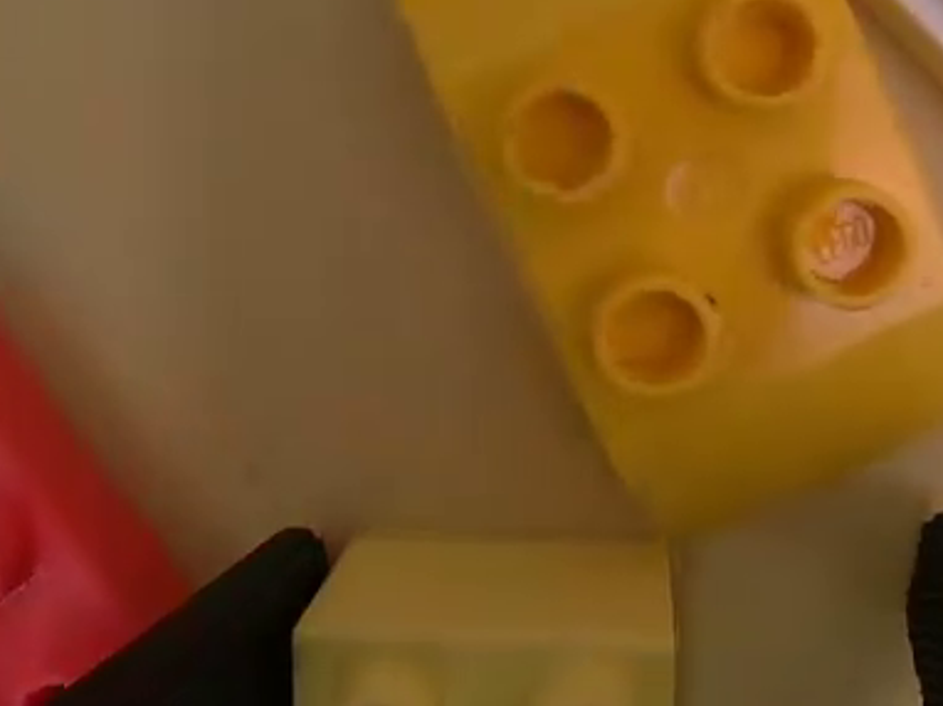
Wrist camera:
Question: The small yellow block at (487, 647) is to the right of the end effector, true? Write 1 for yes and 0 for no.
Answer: 0

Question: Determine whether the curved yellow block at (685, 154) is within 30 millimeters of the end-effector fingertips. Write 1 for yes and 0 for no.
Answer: 0

